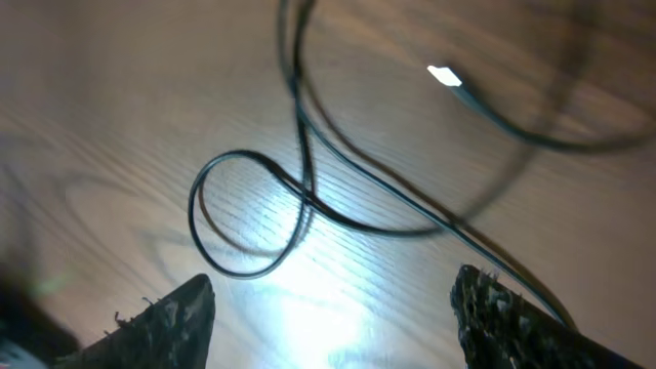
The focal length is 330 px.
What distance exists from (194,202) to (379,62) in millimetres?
180

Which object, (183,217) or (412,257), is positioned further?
(183,217)

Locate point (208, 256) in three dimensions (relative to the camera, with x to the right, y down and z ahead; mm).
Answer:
(-97, 61, 276)

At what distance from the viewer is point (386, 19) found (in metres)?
0.209

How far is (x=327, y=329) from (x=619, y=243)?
199mm

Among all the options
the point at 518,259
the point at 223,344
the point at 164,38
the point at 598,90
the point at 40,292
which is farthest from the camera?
the point at 40,292

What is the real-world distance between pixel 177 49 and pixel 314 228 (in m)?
0.171

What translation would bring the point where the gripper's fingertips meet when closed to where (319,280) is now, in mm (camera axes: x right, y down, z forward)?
(-4, 39, 157)

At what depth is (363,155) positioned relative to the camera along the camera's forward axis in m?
0.227

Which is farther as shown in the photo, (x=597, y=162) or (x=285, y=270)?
(x=285, y=270)

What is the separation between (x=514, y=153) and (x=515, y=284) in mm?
85

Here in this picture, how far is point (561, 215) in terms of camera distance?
20.0cm

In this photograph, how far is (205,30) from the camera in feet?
0.798

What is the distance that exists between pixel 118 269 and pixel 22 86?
0.189 meters

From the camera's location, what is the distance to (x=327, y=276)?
249 mm

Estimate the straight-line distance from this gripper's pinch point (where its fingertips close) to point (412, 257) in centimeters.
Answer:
14.9

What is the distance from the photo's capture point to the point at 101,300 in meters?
0.321

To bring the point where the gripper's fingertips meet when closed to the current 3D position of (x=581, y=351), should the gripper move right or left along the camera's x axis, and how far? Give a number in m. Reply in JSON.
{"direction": "right", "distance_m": 0.044}

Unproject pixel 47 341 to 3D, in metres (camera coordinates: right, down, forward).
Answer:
(-0.297, 0.170, 0.353)

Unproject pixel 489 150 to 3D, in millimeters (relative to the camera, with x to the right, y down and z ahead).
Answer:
(102, -20, 205)

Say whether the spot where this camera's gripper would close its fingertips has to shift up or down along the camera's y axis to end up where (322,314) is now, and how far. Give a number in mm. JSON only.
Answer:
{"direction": "down", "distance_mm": 66}

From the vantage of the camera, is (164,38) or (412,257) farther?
(164,38)

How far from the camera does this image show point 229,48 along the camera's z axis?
0.241 m

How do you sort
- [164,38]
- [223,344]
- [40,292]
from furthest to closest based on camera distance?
[40,292] > [223,344] > [164,38]

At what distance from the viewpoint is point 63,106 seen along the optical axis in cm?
29.3

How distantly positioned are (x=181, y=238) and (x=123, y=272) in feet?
0.259

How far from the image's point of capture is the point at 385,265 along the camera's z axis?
0.774 ft
